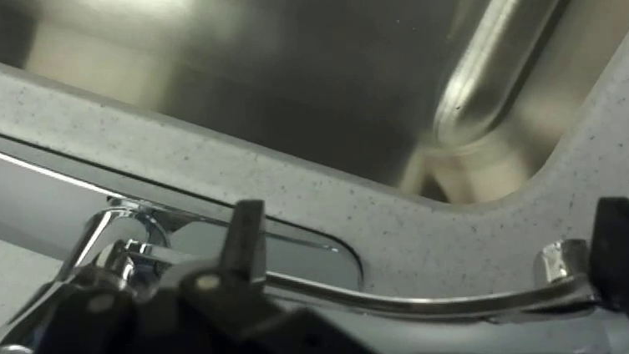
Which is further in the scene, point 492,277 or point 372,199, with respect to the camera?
point 492,277

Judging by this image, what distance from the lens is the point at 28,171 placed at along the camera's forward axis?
310mm

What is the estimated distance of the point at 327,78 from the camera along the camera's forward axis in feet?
1.417

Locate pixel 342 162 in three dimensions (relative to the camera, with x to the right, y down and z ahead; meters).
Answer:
(0.017, -0.009, 0.385)

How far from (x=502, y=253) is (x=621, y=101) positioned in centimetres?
10.1

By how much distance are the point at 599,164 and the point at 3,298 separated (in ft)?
1.130

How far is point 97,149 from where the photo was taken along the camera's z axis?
1.032 feet

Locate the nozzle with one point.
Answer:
(423,308)

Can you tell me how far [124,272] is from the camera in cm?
28.0

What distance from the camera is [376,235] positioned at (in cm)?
33.4

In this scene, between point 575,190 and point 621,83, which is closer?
point 621,83

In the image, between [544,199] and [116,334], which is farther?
[544,199]

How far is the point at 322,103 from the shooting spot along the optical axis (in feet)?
1.424

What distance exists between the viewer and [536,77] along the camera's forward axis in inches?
15.17

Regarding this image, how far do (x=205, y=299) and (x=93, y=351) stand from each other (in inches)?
0.86

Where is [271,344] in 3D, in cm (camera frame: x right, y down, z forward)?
(-0.6, 2.5, 9.2)

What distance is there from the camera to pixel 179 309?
113mm

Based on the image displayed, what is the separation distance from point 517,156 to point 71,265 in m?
0.255
